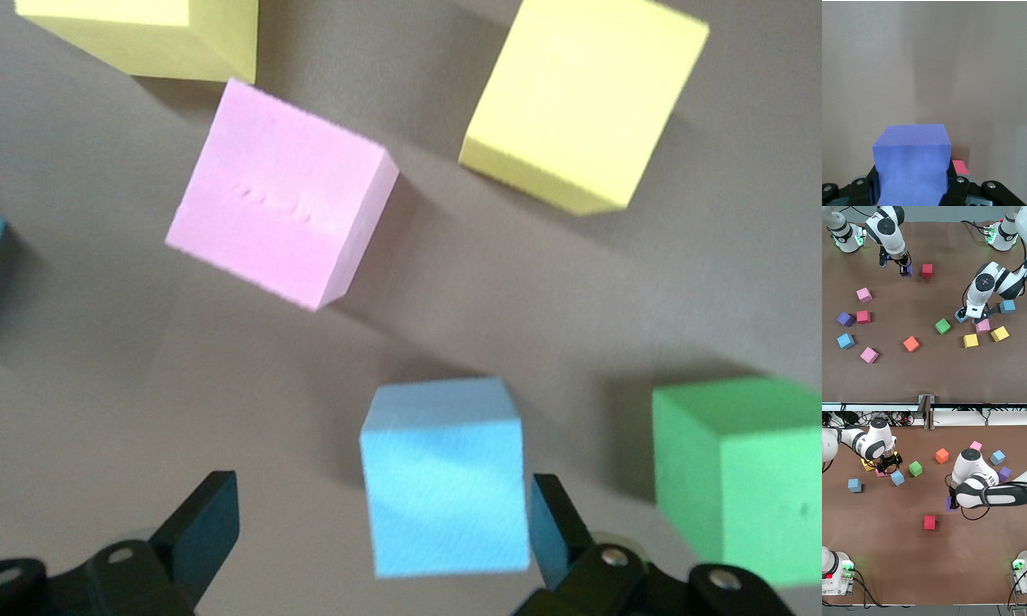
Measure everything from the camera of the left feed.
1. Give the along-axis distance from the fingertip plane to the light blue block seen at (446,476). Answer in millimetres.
20 mm
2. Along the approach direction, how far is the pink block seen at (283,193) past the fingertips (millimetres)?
20 mm
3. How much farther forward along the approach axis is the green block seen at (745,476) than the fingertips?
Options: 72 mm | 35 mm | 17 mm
17 mm
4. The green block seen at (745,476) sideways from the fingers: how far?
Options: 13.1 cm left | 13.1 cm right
13.1 cm right
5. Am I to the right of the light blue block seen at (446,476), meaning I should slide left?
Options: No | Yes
No
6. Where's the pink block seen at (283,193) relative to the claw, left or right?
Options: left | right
left
